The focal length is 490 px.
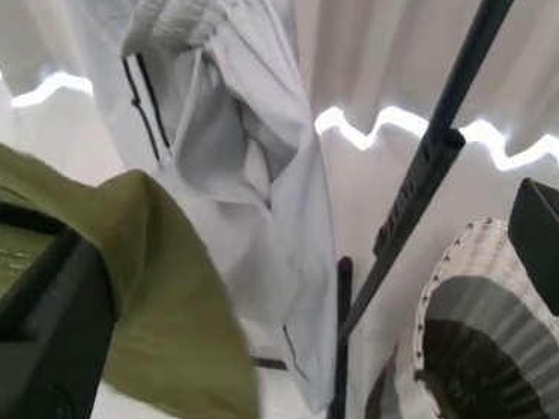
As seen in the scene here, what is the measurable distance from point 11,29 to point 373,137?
1015 mm

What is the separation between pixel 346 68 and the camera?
1.209m

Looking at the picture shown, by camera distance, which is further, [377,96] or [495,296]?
[377,96]

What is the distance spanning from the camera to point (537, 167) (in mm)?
1398

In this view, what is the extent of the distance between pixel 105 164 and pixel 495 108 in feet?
3.396

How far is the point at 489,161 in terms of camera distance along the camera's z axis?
55.13 inches

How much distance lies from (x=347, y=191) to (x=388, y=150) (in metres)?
0.184

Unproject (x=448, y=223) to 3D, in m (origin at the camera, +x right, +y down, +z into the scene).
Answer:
(0.456, 0.035, 1.289)

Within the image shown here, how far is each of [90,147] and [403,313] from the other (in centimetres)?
92.6

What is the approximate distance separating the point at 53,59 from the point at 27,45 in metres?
0.084

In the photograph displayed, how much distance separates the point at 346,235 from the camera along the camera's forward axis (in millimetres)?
1268

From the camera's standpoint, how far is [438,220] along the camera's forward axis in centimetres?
129.2

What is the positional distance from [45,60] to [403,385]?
1286 mm

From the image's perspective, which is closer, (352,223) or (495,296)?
(495,296)

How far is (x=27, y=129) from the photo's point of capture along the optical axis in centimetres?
135.0

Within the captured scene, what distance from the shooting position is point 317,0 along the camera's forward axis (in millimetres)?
1053

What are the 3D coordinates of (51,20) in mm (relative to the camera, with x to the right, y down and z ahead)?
(-583, -487, 1252)

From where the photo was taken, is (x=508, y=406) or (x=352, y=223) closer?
(x=508, y=406)

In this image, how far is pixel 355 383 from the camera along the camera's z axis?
1070mm

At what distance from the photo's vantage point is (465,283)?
34.55 inches

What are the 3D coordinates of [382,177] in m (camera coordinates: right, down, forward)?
(0.296, -0.092, 1.377)
